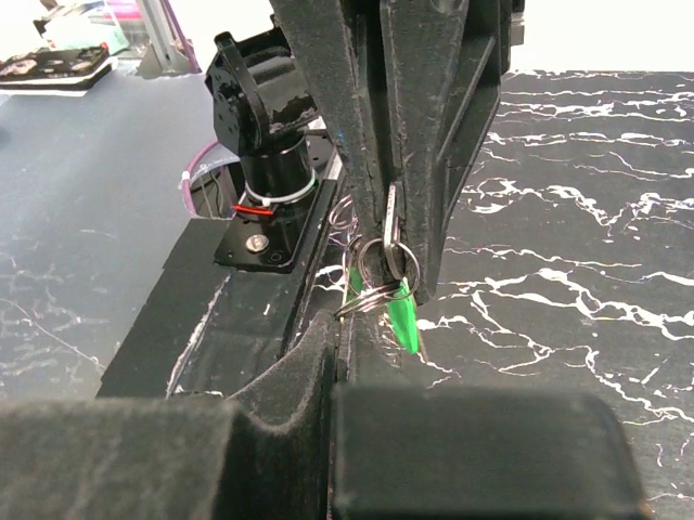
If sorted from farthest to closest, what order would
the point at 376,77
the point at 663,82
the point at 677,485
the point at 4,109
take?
the point at 4,109 → the point at 663,82 → the point at 677,485 → the point at 376,77

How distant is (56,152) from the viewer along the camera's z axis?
559mm

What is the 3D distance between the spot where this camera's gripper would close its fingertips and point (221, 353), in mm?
216

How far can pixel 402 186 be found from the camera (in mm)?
119

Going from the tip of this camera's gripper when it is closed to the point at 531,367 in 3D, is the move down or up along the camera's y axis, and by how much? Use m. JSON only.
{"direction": "down", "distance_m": 0.052}

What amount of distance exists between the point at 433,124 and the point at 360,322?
0.179ft

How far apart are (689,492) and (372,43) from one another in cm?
28.4

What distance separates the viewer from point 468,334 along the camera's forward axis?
0.328m

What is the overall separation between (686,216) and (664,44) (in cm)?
30.3

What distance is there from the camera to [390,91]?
0.110 meters

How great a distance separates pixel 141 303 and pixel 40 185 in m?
0.242

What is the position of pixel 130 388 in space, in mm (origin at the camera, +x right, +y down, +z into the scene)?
(-148, 88, 325)

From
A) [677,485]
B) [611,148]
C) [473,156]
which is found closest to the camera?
[473,156]

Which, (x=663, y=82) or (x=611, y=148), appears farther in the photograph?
(x=663, y=82)

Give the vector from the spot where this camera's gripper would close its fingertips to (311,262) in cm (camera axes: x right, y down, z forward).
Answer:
(-2.7, -1.7, 24.3)

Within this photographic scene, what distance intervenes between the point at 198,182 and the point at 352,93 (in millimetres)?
405

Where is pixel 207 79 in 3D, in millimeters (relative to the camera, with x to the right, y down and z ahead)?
(-109, -142, 373)

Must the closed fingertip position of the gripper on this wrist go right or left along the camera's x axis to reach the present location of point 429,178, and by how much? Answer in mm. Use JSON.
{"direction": "right", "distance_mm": 22}

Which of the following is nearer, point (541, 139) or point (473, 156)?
point (473, 156)

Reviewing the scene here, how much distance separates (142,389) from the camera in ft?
1.061

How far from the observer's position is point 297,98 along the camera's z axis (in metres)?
0.349

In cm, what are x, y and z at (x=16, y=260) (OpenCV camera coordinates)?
(-29.7, 0.1, 43.2)

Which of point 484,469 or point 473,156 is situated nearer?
point 484,469

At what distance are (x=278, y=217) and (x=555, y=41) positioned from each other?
433 millimetres

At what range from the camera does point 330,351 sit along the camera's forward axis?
10.3 cm

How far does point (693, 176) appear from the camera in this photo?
0.419 m

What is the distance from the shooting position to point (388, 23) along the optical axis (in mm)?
103
